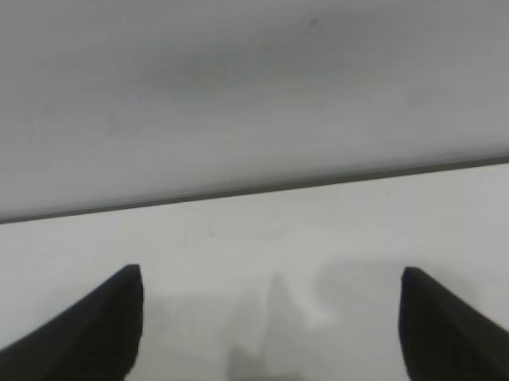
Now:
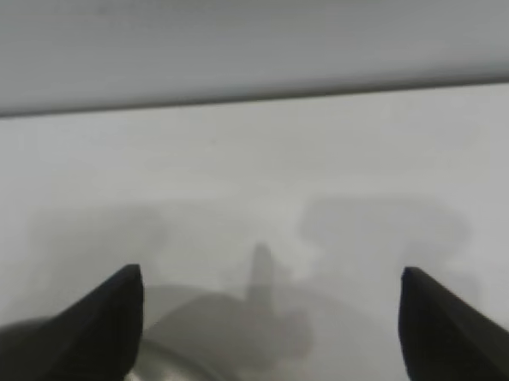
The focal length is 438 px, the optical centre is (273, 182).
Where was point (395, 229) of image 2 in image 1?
hidden
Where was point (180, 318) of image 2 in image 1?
out of view
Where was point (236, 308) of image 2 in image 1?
out of view
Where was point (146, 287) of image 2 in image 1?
on the gripper
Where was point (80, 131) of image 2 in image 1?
hidden
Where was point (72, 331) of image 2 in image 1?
on the gripper
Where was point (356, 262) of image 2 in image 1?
out of view
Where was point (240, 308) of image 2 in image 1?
out of view
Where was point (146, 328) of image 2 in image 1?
on the gripper
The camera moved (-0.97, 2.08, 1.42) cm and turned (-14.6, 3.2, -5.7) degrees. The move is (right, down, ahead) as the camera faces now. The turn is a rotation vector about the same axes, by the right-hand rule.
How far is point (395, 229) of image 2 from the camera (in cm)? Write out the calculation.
Same point in image 1: hidden, so can't triangulate
Estimated depth ≈ 27.8 cm
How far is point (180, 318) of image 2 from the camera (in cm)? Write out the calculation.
Same point in image 1: out of view, so can't triangulate
Estimated depth ≈ 29.6 cm
